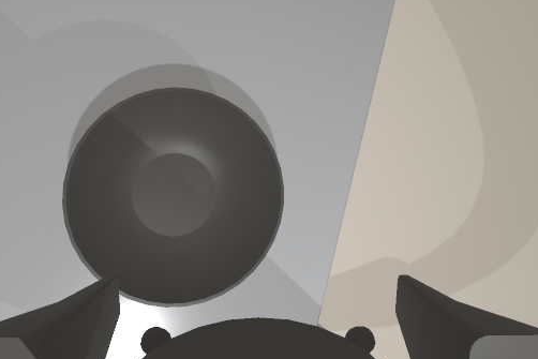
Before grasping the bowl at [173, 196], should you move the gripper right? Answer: No
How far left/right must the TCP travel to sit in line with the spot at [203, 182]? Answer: 5.6 centimeters to the left
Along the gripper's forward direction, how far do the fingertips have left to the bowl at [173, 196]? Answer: 33.0 centimeters
